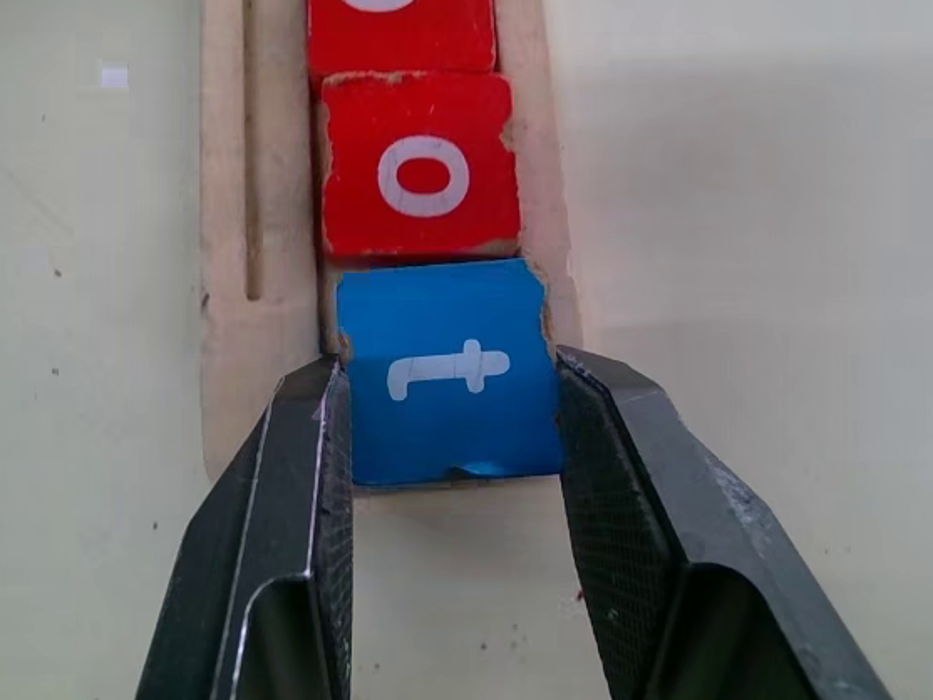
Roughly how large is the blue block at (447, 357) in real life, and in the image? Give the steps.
Actual size ~ 3.0 cm
Edges: (440, 265), (457, 473)
Apparent size = sqrt((457 - 440)**2 + (473 - 265)**2) = 209 px
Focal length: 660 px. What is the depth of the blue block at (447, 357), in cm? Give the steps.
Distance from the camera = focal length * actual size / apparent size = 660 * 3.0 / 209 = 9.5 cm
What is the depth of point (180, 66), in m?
0.12
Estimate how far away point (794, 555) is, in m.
0.06
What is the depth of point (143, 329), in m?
0.11
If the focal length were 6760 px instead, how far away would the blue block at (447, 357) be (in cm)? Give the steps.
Distance from the camera = focal length * actual size / apparent size = 6760 * 3.0 / 209 = 97.0 cm
